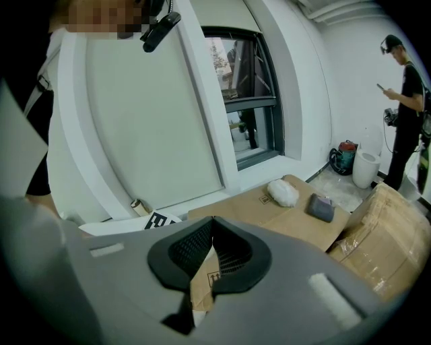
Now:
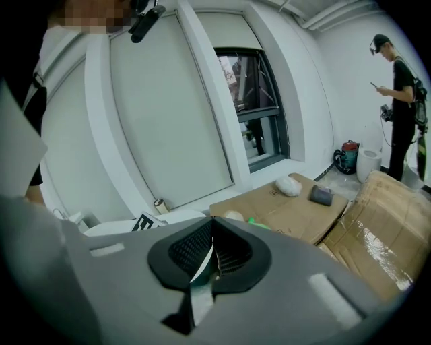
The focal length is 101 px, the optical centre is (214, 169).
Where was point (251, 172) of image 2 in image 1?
[240, 169]
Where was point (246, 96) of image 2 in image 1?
[239, 83]
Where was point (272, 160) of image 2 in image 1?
[265, 155]
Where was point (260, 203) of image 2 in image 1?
[248, 212]
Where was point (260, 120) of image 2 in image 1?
[254, 110]
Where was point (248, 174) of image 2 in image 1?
[236, 173]
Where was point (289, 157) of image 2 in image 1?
[283, 153]
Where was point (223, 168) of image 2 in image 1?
[208, 165]
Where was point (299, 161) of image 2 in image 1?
[294, 159]
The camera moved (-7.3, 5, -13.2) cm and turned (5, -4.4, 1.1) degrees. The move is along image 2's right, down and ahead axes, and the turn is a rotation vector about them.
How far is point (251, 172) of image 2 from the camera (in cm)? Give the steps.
In image 1: (240, 169)
Lens distortion: small
Without the rotation = (240, 169) rotated by (-5, 4.4, -1.1) degrees = (249, 177)
Parallax in y = 177 - 172 = 5 px, too small to triangulate
Depth by eye ≈ 118.4 cm
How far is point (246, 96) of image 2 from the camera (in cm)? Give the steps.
In image 1: (239, 83)
Lens distortion: too large to triangulate
Depth by eye ≈ 135.6 cm
